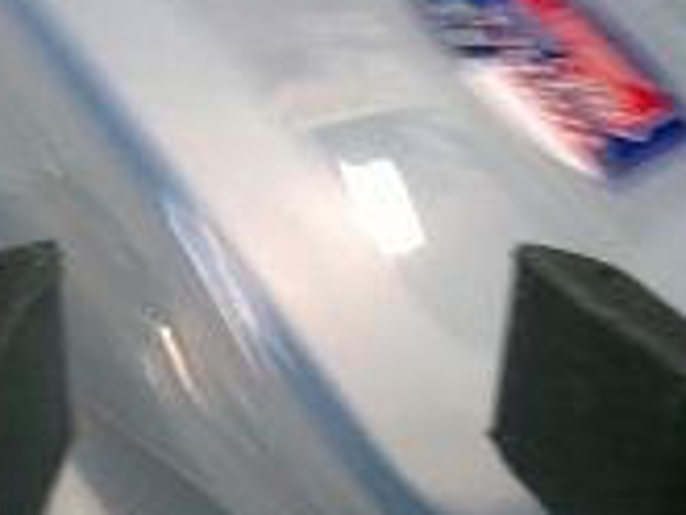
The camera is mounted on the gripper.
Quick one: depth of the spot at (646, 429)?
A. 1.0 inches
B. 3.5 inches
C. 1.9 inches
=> B.
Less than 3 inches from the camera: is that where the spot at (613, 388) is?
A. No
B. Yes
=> A.
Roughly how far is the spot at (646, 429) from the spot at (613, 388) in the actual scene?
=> 0.3 inches
